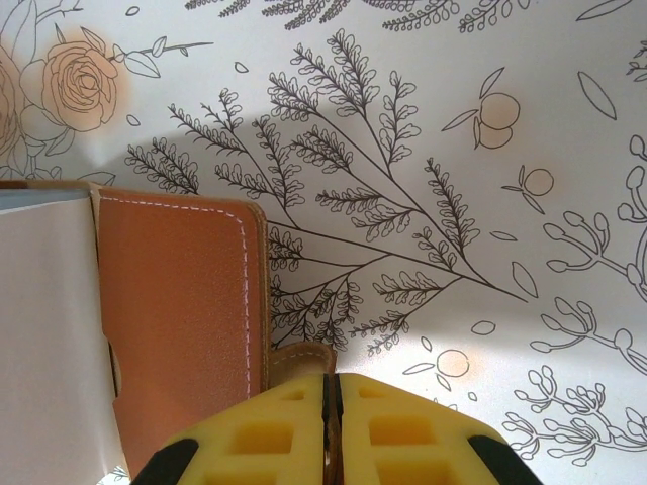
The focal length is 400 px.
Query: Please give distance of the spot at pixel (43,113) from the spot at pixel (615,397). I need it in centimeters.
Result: roughly 18.8 cm
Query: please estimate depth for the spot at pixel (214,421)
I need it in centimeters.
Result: Depth: 6.8 cm.
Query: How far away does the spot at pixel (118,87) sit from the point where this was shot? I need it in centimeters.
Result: Roughly 11.6 cm from the viewpoint.
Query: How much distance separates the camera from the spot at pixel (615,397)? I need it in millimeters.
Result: About 106 mm.
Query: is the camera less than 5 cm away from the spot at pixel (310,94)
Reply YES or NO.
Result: NO.
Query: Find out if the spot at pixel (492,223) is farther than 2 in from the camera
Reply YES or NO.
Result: YES.
